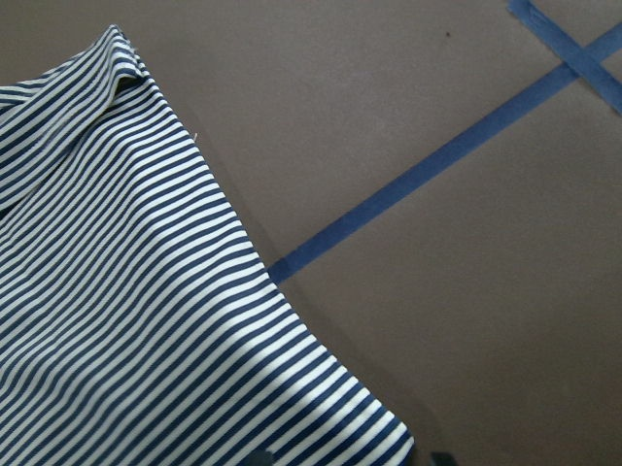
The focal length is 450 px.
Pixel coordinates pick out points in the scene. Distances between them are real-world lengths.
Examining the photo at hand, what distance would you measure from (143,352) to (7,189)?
5.31 inches

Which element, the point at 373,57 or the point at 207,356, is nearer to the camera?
the point at 207,356

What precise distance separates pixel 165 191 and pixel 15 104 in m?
0.114

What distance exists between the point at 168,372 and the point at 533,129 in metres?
0.200

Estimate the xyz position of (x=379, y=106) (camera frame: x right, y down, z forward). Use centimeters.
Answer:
(3.5, -6.4, 23.1)

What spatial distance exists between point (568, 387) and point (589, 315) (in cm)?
3.1

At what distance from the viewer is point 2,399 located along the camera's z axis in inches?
8.90

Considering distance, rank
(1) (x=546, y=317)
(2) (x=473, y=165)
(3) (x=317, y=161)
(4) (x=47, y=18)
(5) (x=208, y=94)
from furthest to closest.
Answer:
1. (4) (x=47, y=18)
2. (5) (x=208, y=94)
3. (3) (x=317, y=161)
4. (2) (x=473, y=165)
5. (1) (x=546, y=317)

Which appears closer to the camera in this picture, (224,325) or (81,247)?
(224,325)

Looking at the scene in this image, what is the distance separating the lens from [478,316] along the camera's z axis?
19.3 cm

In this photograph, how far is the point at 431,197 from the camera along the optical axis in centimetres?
21.1

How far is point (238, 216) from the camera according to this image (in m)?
0.237

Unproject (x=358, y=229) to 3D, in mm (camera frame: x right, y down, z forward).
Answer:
(23, -1, 217)

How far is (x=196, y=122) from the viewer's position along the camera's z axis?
0.853 feet

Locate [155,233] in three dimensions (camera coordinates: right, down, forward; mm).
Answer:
(-77, 1, 221)

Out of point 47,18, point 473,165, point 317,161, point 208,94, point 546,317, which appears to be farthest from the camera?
point 47,18

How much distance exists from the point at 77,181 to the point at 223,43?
0.117 m

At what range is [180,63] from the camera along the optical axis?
274 mm

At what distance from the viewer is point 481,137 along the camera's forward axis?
8.34 inches

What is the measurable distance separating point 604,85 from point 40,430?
0.310m

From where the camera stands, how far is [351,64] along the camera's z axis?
24.2 cm

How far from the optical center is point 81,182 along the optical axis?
247mm
